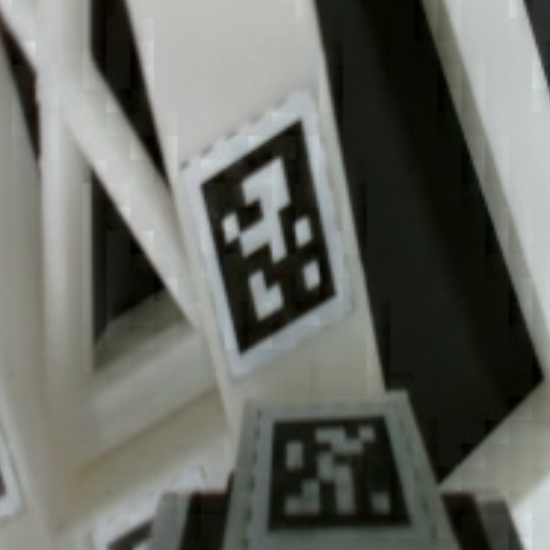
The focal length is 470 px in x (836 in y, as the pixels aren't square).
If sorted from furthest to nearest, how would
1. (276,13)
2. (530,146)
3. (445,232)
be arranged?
(445,232) → (530,146) → (276,13)

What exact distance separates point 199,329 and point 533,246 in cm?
11.4

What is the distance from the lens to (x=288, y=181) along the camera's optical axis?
0.273 feet

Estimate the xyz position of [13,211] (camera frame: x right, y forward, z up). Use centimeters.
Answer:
(-5.6, 10.4, 0.8)

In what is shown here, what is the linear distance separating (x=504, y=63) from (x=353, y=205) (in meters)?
0.06

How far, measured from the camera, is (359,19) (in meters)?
0.17

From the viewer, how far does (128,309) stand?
7.67 inches

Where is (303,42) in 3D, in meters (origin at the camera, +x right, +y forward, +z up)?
(0.005, 0.079, 0.022)

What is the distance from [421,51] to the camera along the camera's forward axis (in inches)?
6.75

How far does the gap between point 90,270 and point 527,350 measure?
0.17m

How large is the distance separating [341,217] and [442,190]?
0.365 feet

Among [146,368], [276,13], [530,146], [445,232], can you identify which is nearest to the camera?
[276,13]

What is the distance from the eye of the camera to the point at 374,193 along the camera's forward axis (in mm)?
183

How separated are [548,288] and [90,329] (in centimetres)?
14.0

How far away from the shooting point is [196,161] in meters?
0.08

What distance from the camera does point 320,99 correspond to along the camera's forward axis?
0.08 m

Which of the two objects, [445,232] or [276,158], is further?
[445,232]

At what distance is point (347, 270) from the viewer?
0.09 meters

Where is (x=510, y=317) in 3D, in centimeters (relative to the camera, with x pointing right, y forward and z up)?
(9.6, 18.7, -1.0)

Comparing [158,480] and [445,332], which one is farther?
[445,332]

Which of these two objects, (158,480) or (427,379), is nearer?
(158,480)

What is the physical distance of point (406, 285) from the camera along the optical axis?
18.8 cm

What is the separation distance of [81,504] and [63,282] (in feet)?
0.09
